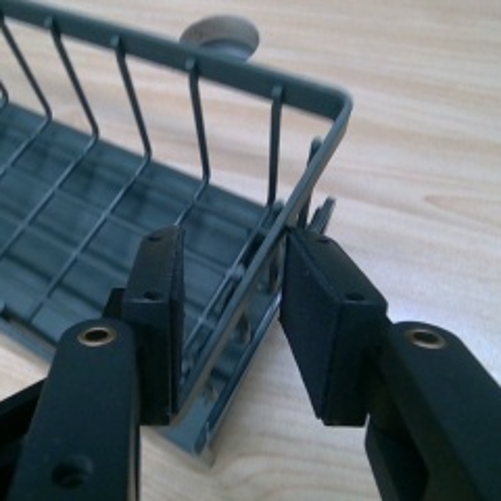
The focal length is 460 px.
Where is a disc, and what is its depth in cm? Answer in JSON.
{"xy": [222, 38], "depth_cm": 29.1}
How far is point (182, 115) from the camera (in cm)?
25.6
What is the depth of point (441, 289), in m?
0.192
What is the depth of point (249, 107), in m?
0.252
